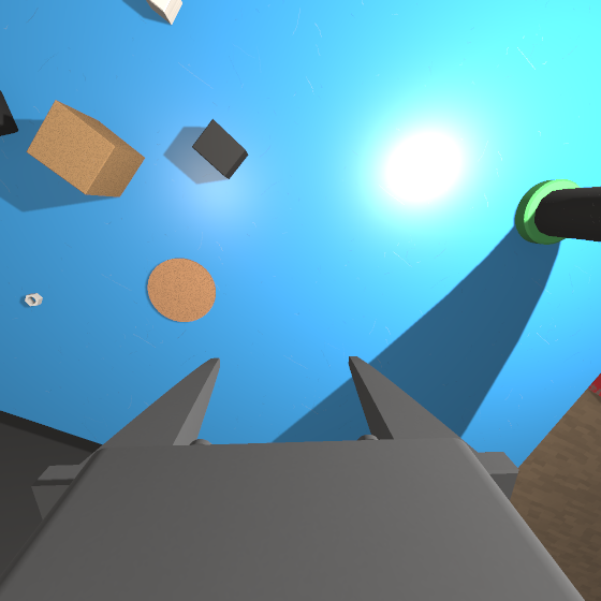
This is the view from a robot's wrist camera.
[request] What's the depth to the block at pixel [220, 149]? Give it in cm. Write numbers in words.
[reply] Thirty-six centimetres
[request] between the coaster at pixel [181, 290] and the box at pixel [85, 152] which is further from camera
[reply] The coaster
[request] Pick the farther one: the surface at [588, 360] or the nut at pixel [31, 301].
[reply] The surface at [588, 360]
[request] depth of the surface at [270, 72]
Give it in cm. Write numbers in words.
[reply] Thirty-seven centimetres
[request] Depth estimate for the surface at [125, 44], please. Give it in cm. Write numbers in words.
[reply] Thirty-five centimetres
